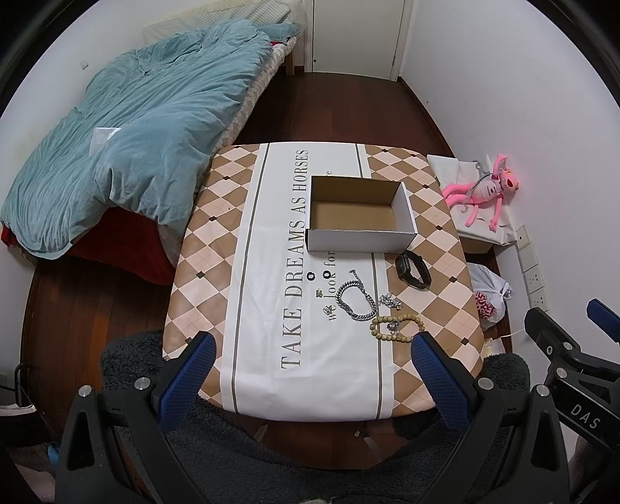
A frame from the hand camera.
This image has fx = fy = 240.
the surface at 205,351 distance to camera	9.7 cm
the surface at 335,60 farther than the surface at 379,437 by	103.5 cm
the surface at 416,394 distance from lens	31.3 cm
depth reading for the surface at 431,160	90.7 cm
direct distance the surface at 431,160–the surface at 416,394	97.4 cm
